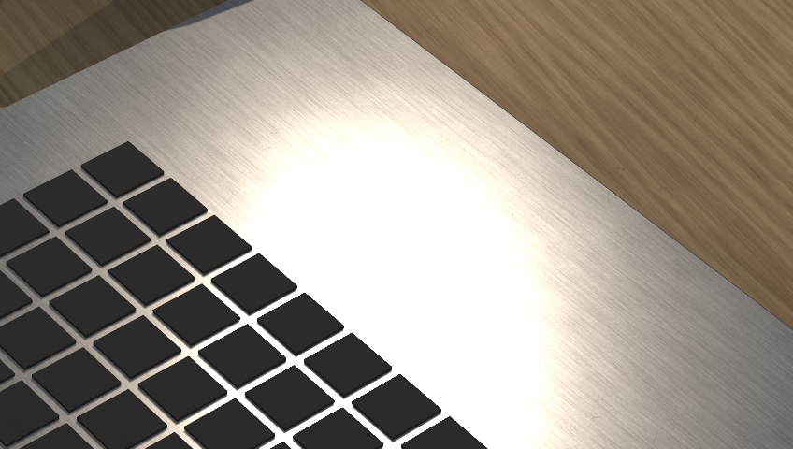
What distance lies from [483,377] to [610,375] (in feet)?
0.106

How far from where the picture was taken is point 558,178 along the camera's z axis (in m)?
0.849

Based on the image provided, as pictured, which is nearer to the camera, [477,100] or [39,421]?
[39,421]

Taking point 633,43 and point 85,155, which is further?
point 633,43

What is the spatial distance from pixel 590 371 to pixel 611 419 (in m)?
0.017

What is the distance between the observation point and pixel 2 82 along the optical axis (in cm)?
88.8

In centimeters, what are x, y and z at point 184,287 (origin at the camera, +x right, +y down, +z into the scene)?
(-5.5, 1.6, 81.1)

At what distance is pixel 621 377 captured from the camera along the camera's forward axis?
0.793 meters

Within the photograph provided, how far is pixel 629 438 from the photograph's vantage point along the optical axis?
0.777 m

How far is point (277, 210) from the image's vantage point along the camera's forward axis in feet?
2.739

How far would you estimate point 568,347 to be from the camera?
800 mm

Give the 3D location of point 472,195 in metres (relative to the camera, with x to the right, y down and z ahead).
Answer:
(0.021, -0.008, 0.842)

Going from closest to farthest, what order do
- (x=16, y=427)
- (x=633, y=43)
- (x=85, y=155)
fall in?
(x=16, y=427), (x=85, y=155), (x=633, y=43)

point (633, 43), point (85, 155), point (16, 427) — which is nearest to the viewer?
point (16, 427)

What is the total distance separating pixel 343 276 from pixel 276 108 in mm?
70

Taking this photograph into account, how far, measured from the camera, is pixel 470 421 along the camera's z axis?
0.780 meters

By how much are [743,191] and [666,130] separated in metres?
0.032

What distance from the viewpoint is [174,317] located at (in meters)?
0.802

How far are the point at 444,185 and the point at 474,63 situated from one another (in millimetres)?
69

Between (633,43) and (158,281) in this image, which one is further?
(633,43)

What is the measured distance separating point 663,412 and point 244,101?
0.523 feet

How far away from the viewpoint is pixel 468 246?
827 millimetres

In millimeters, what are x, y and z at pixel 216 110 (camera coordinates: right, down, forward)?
(-50, -31, 864)
